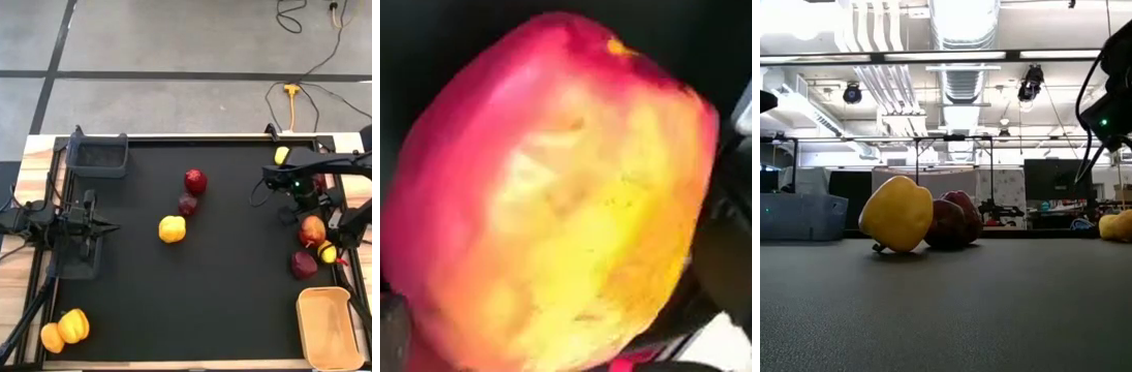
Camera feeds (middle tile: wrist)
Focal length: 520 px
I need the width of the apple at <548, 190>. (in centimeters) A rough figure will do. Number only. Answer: 8
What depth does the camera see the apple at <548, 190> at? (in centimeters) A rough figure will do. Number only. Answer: 11
